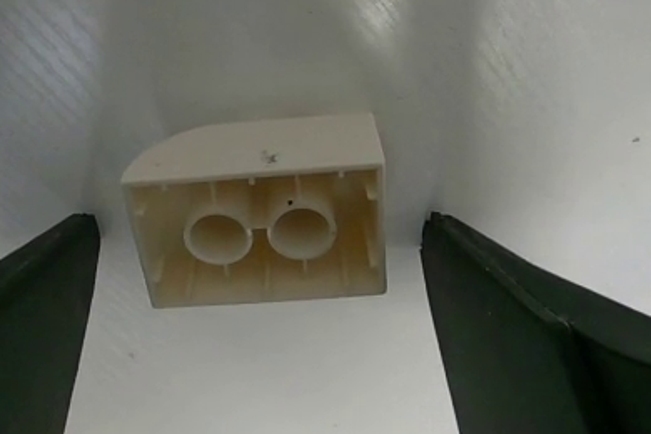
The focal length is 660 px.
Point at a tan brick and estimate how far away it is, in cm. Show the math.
Pixel: (259, 209)
Edge pixels: (131, 220), (383, 202)
Size in pixels = √((383 − 131)² + (220 − 202)²) = 253 px
Physical size ≈ 4.7 cm
Distance = focal length × physical size / size in pixels = 660 × 4.7 / 253 = 12.3 cm
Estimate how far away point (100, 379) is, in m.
0.18
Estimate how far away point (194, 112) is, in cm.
13.6
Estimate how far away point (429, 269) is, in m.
0.14
